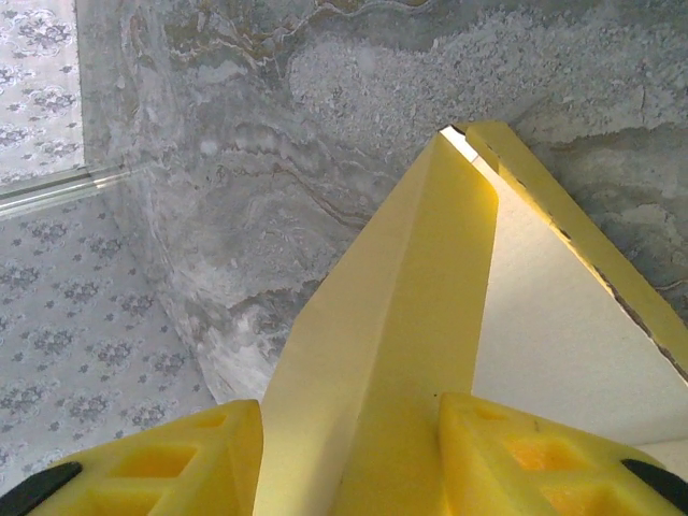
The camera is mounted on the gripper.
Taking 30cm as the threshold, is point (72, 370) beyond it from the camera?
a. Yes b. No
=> a
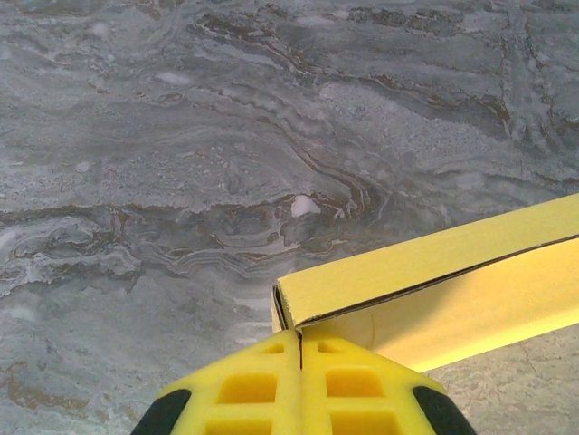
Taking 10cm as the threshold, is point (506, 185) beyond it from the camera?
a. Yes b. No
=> a
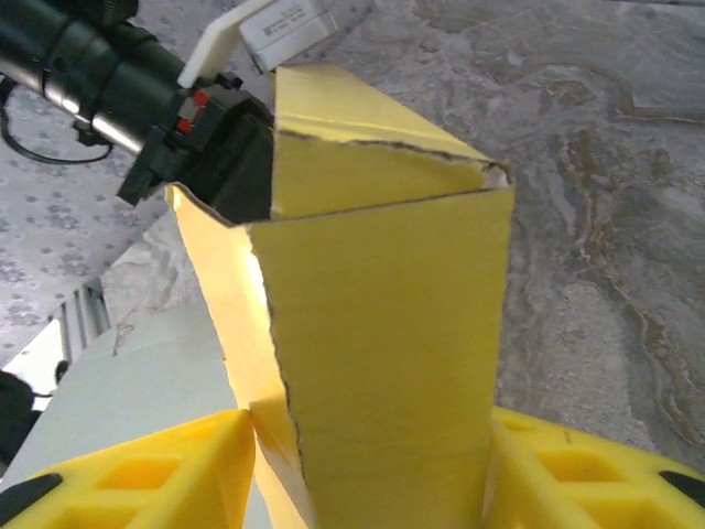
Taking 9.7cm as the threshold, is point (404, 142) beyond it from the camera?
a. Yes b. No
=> b
